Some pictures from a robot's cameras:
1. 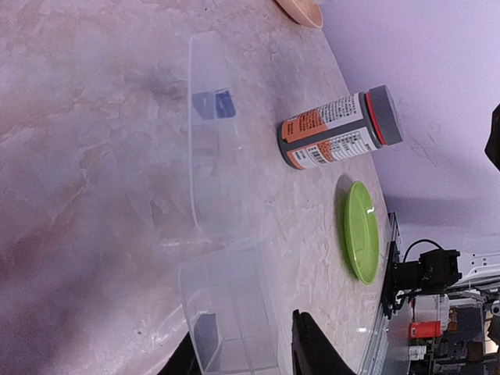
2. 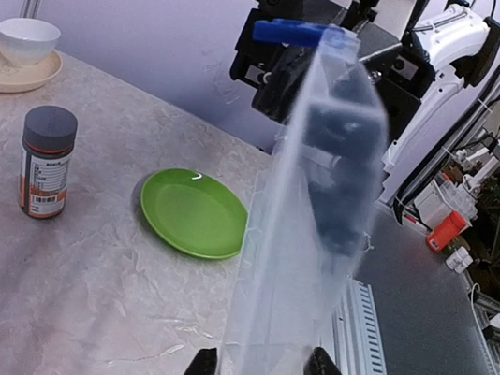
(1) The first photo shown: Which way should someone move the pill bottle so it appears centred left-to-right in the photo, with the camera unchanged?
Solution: Left.
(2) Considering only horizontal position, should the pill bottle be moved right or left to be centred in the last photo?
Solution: Right.
